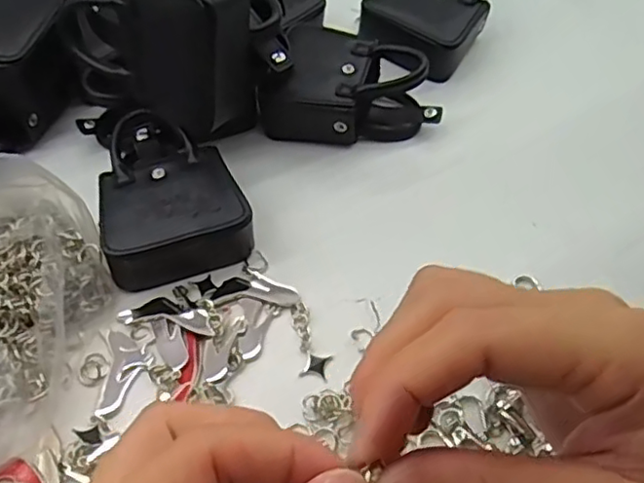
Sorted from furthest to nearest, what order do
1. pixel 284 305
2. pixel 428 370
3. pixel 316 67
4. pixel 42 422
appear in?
pixel 316 67, pixel 284 305, pixel 42 422, pixel 428 370

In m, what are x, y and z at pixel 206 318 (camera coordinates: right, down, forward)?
(-0.059, 0.039, 0.319)

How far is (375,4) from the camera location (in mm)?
430

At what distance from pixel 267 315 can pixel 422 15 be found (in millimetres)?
235

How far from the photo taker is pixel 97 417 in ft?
0.97

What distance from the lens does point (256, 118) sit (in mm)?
408

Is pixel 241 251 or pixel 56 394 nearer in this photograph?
pixel 56 394

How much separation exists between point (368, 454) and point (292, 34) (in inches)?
12.59

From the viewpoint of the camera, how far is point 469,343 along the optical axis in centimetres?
14.7

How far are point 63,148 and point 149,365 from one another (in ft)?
0.55

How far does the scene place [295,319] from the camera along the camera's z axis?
327mm

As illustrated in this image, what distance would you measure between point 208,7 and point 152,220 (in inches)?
4.24

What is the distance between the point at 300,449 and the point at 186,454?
2.8 centimetres

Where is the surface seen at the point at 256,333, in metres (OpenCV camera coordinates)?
(-0.033, 0.047, 0.322)

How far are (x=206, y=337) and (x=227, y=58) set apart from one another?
14.4cm

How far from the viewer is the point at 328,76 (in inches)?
15.31

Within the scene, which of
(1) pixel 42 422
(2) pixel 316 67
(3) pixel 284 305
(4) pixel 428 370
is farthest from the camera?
(2) pixel 316 67

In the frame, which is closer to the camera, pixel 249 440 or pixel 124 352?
pixel 249 440

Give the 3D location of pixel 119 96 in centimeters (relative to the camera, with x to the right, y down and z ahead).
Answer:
(-11.8, -8.4, 36.6)

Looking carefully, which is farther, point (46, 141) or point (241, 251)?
point (46, 141)

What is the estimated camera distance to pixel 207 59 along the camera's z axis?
319 millimetres

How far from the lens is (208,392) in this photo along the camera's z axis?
30.0 cm

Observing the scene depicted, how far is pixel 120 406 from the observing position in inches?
11.73
